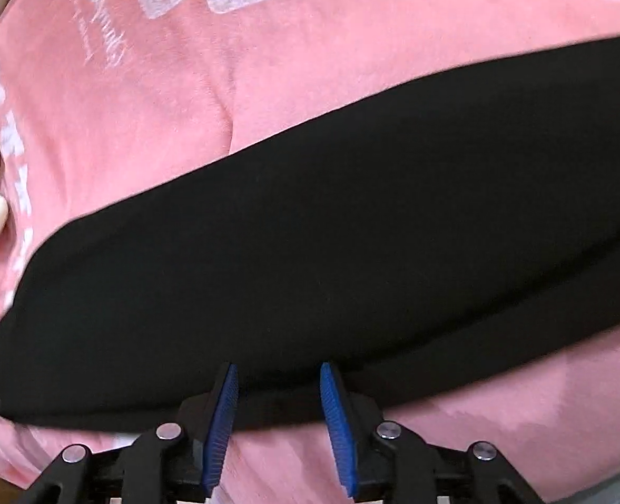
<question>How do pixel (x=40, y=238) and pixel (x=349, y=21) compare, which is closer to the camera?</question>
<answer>Pixel (x=349, y=21).</answer>
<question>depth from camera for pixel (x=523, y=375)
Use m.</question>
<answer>0.107 m.</answer>
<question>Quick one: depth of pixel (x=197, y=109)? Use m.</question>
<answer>0.403 m.</answer>
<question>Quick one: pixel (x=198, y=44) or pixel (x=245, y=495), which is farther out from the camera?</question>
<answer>Pixel (x=198, y=44).</answer>
